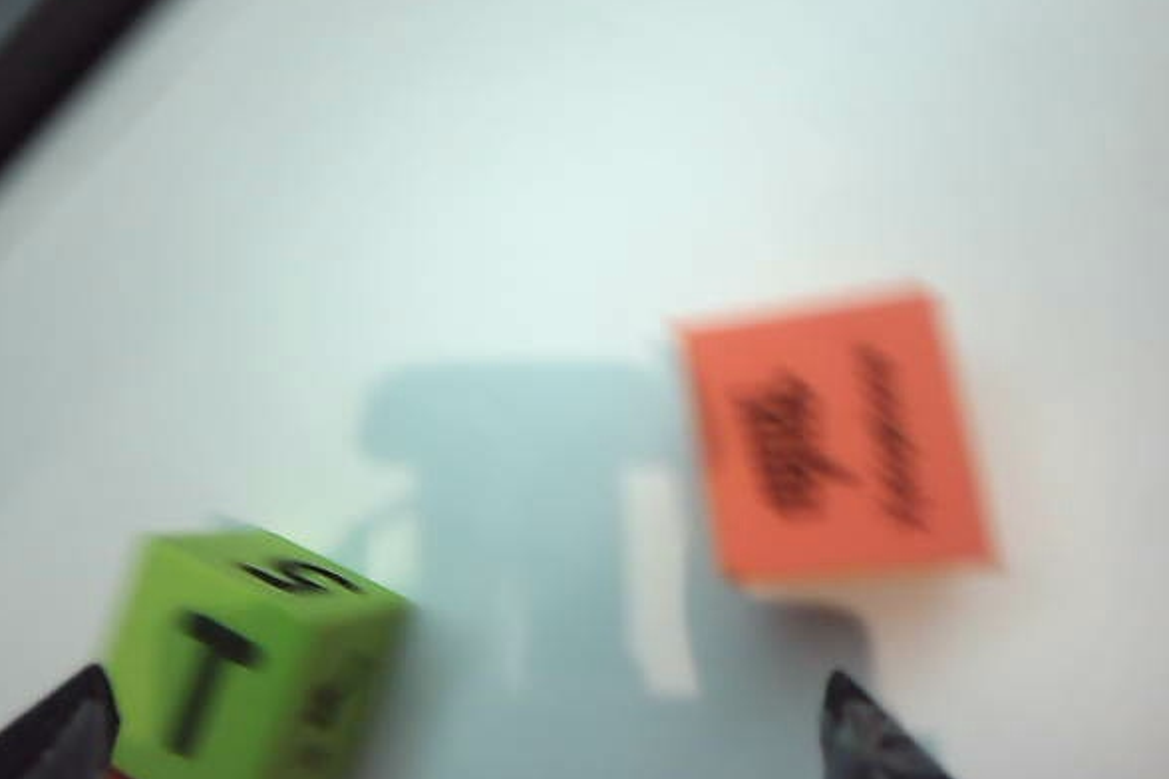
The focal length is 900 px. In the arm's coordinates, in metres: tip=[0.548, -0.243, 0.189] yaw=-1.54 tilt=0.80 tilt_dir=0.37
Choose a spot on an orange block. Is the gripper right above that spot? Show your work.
Orange block: pixel (832, 440)
Where the gripper would land: (697, 626)
Error right in the picture ≈ 0.036 m
Error up in the picture ≈ 0.039 m
Picture right, in the arm's axes = (cos(yaw), sin(yaw)) = (cos(-1.54), sin(-1.54)) = (0.031, -1.000)
Picture up, in the arm's axes = (-sin(yaw), cos(yaw)) = (1.000, 0.031)
Move = error right * picture right + error up * picture up = 0.036 * (0.031, -1.000) + 0.039 * (1.000, 0.031) = (0.040, -0.035) m
Goal = tip + move = (0.548, -0.243) + (0.040, -0.035) = (0.588, -0.278) m
Distance to move = sqrt(0.040^2 + (-0.035)^2) = 0.053 m
Lined up (within 0.02 m)? 0.053 >= 0.02, so no
